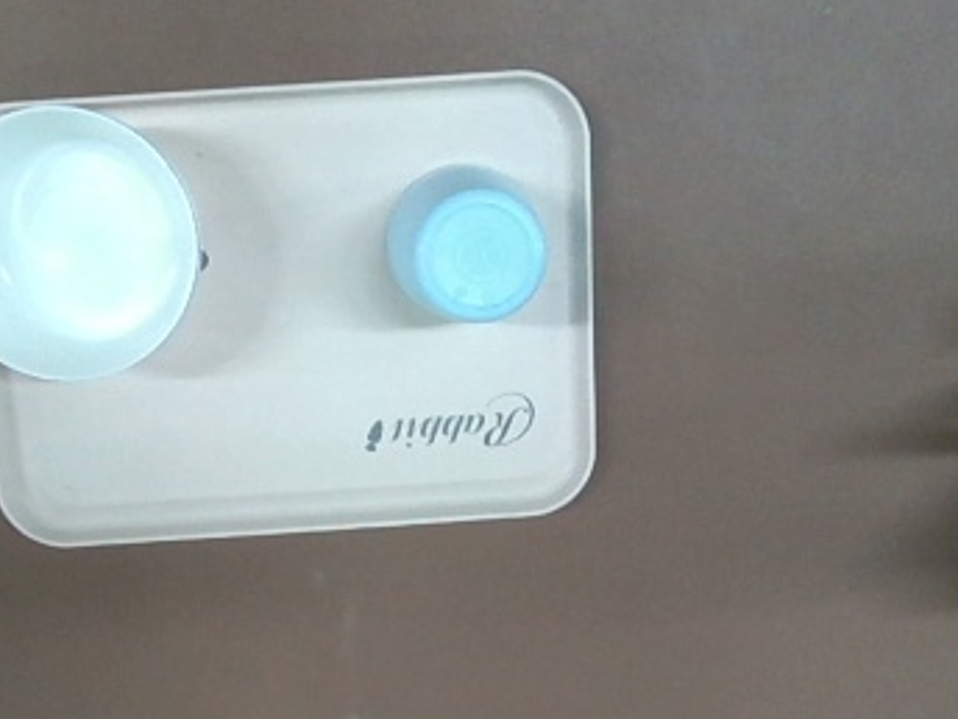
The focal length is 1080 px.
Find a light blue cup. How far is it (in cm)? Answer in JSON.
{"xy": [463, 235], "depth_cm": 44.1}
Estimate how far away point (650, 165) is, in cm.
53.0
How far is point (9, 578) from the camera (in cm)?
56.7
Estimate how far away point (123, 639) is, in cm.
57.7
